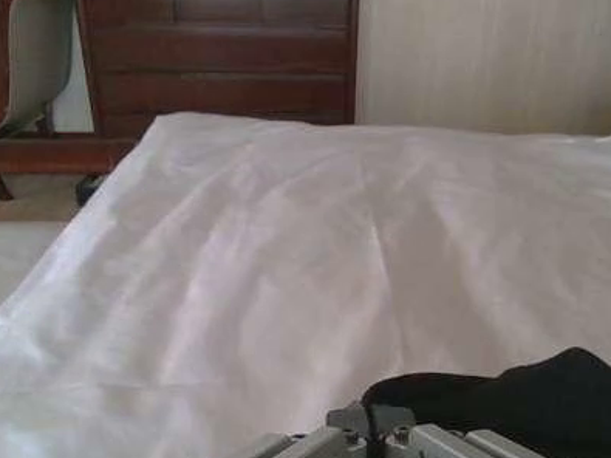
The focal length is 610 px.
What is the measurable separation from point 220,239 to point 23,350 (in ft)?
0.873

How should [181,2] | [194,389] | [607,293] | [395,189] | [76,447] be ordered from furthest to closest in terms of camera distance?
[181,2] → [395,189] → [607,293] → [194,389] → [76,447]

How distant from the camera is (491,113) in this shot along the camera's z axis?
319.1cm

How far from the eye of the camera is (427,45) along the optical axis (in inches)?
120.48

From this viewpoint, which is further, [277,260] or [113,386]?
[277,260]

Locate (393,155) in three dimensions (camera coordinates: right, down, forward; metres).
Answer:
(0.153, -0.125, 1.060)

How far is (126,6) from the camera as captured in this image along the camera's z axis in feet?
8.296

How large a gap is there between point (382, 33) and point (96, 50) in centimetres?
132.8

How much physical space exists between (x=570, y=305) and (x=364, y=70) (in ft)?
8.636

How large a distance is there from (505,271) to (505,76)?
106.46 inches

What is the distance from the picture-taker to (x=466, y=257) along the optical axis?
70.7cm

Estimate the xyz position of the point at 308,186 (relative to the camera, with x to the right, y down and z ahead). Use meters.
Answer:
(0.006, -0.061, 0.910)

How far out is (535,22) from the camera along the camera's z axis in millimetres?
3030

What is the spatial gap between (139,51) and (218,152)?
67.48 inches

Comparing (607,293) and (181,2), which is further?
(181,2)

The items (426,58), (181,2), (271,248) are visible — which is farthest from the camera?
(426,58)

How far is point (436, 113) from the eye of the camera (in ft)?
10.460

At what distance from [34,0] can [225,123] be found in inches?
62.44

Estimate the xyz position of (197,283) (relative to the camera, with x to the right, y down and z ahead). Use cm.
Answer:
(-11.5, 6.0, 65.5)

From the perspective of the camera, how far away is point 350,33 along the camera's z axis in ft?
8.495

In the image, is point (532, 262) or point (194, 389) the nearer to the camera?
point (194, 389)

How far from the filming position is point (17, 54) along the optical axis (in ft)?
7.936

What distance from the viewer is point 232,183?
0.933 meters
